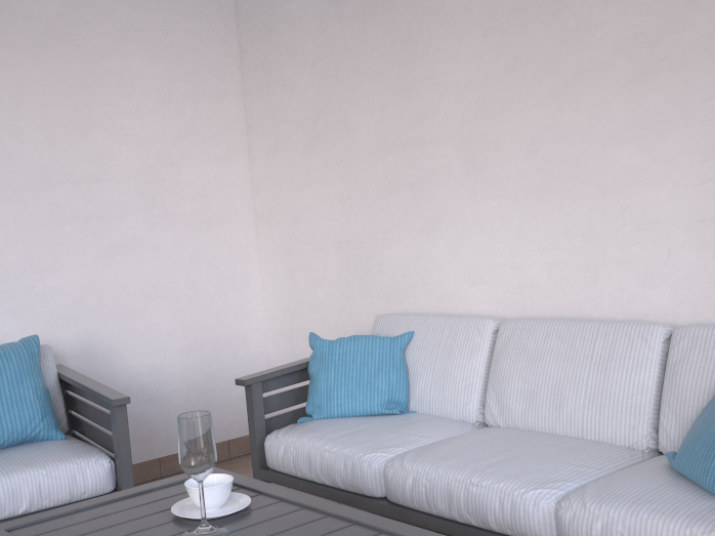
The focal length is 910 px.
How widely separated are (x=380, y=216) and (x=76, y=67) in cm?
157

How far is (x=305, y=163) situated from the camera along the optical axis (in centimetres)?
439

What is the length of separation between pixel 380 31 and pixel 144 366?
192 cm

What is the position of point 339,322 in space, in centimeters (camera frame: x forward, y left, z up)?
(432, 9, -26)

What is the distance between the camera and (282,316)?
4668 millimetres

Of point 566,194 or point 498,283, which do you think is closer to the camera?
point 566,194

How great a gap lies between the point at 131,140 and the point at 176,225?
0.47 meters

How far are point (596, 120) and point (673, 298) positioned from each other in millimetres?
654

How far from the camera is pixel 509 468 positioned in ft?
8.80

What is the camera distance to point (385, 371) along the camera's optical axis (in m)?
3.53

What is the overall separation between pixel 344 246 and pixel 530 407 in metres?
1.41

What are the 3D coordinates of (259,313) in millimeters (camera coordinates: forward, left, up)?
(4778, 518, -238)

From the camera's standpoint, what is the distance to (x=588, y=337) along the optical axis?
303cm

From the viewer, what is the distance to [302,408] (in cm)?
367

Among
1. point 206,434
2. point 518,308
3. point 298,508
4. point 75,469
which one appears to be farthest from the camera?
point 518,308

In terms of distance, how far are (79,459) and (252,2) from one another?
8.18 feet

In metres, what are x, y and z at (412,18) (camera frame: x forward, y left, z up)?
(3.77, -0.22, 1.03)

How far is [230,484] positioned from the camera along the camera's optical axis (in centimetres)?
227

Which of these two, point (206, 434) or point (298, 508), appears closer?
point (206, 434)

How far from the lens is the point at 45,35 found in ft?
13.2

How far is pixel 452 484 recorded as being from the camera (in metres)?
2.72

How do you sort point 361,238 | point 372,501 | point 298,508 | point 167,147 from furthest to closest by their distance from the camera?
point 167,147 > point 361,238 > point 372,501 > point 298,508

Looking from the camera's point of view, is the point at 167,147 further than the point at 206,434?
Yes
